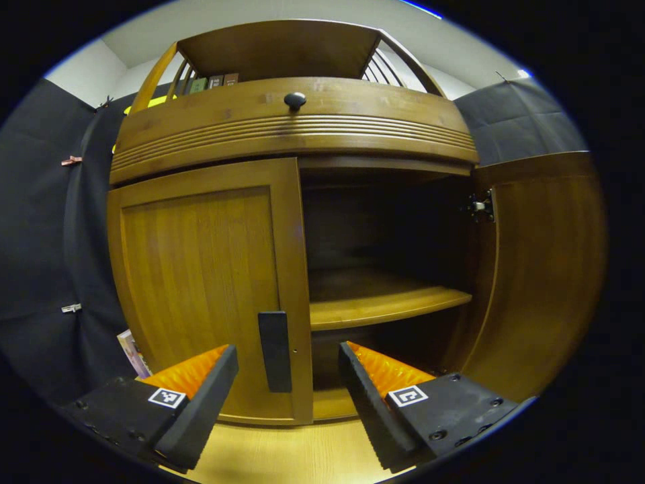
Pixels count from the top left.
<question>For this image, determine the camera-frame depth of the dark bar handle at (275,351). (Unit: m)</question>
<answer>About 0.213 m</answer>
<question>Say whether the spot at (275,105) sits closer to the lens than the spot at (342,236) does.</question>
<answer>Yes</answer>
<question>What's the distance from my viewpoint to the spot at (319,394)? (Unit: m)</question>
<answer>About 0.384 m</answer>
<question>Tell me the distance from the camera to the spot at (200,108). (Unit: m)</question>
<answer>About 0.210 m</answer>
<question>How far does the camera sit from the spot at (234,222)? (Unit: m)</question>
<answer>About 0.231 m</answer>
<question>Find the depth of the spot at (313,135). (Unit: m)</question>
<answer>About 0.231 m</answer>
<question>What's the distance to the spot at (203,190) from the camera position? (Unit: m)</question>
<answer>About 0.218 m</answer>
